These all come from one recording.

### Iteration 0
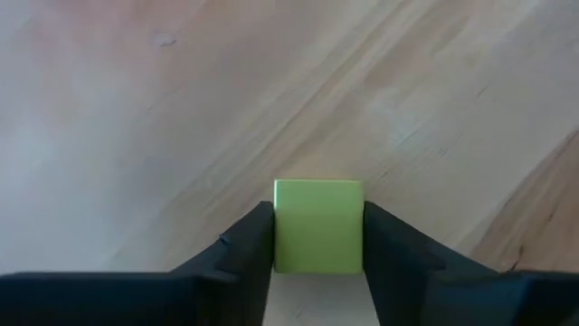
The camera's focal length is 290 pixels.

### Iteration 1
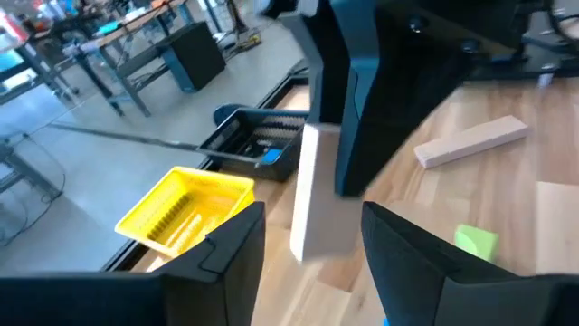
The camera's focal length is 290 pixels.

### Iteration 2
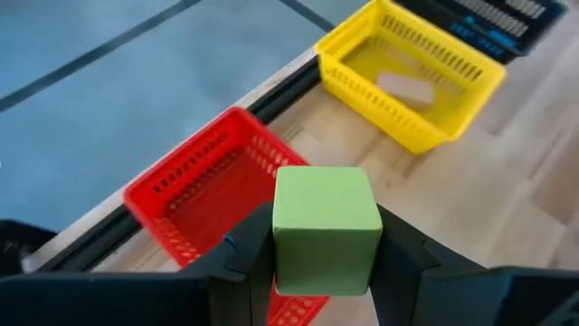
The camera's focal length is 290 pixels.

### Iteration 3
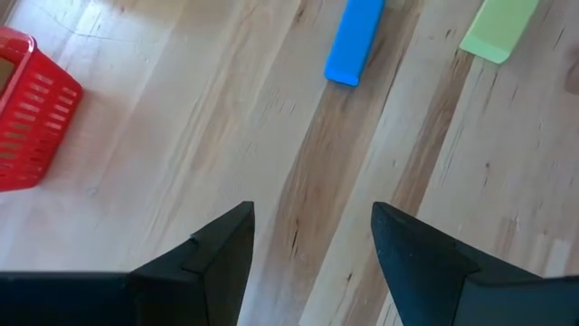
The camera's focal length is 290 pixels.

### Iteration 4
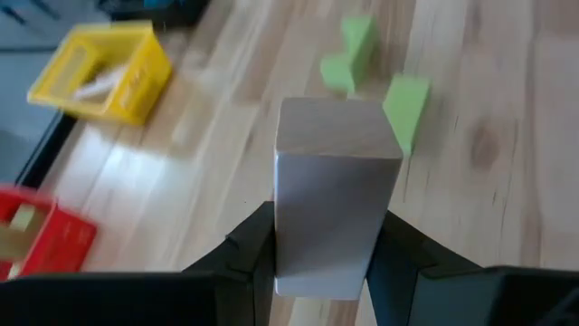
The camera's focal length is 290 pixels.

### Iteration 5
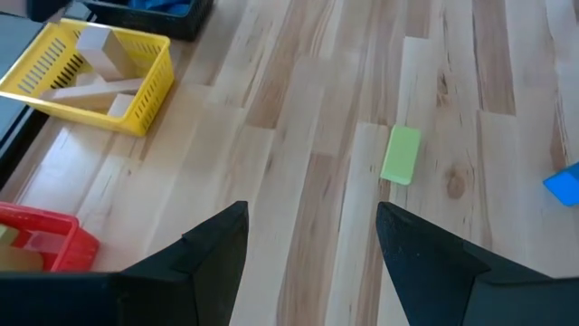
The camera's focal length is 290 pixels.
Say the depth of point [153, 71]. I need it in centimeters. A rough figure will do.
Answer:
about 31 centimetres
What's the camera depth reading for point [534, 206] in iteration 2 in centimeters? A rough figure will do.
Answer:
about 28 centimetres
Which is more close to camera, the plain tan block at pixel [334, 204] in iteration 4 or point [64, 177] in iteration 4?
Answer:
the plain tan block at pixel [334, 204] in iteration 4
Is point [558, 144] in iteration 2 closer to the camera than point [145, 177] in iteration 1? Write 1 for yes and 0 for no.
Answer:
1
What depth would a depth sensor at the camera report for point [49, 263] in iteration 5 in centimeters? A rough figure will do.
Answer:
about 28 centimetres
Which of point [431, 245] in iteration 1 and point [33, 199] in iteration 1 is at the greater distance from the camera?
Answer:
point [33, 199] in iteration 1
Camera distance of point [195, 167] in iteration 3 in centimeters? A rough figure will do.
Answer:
about 22 centimetres
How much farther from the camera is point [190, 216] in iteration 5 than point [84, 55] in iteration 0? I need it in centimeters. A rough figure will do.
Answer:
19 centimetres
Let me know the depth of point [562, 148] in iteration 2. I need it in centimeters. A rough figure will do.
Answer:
about 31 centimetres
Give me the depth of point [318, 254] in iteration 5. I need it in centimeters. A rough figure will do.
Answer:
about 28 centimetres
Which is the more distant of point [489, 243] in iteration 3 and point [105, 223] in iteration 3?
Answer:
point [105, 223] in iteration 3
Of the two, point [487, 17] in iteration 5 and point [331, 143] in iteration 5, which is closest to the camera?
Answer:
point [331, 143] in iteration 5
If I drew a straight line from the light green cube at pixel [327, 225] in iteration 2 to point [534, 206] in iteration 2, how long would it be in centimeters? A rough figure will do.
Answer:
about 30 centimetres
